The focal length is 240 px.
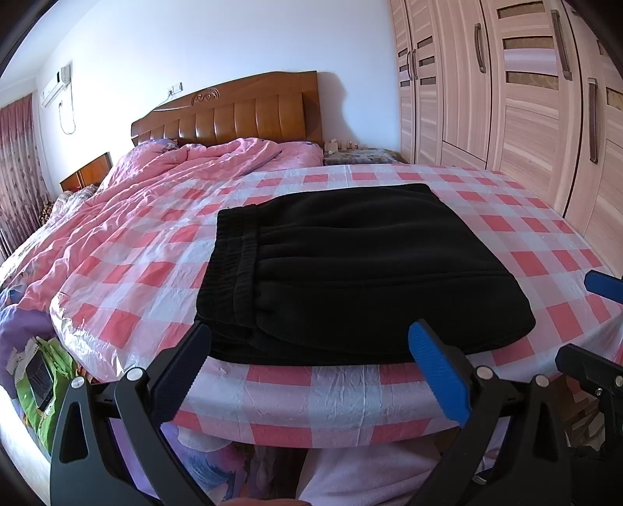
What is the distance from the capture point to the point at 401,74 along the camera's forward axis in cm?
125.0

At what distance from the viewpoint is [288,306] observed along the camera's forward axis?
16.4 cm

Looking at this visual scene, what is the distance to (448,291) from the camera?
0.165 m

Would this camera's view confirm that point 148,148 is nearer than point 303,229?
No

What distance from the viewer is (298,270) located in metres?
0.190

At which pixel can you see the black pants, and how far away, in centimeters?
(351, 264), 19.1 centimeters

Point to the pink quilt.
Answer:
[156, 183]

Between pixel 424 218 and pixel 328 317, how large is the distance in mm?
184

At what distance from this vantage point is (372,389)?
16.8cm

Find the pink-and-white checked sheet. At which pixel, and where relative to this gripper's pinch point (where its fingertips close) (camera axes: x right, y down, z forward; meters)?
[148,272], offset (-0.262, -0.009, 0.193)

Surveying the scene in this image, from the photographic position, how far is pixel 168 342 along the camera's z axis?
218 mm

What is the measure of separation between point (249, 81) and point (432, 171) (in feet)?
5.267

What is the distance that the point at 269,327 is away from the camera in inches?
6.38

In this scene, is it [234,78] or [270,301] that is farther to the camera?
[234,78]

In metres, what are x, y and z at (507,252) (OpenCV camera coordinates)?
(0.291, -0.007, 0.269)

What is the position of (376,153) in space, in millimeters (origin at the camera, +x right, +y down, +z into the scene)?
(475, -747, 1592)

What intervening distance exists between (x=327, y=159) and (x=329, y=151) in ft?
0.581

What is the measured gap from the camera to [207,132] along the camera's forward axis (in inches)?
62.50

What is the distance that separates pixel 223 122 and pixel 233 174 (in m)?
0.932

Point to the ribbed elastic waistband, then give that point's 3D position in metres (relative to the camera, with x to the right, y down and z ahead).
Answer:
[238,260], at (-0.065, 0.004, 0.206)

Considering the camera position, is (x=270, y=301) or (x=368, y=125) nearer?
(x=270, y=301)
